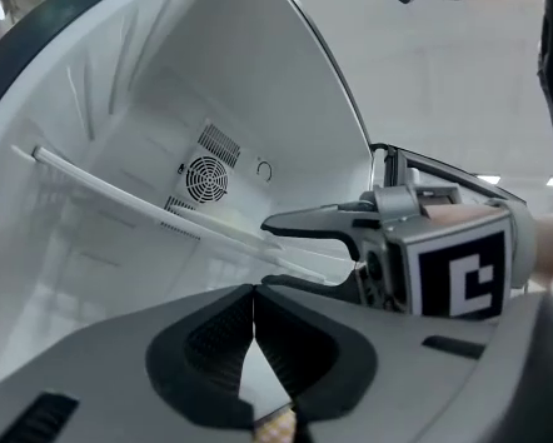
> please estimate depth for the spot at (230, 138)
13in
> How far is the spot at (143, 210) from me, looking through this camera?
4in
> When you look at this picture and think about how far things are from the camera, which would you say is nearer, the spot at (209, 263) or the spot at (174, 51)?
The spot at (174, 51)
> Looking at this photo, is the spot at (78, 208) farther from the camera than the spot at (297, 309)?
Yes
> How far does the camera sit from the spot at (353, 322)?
3in
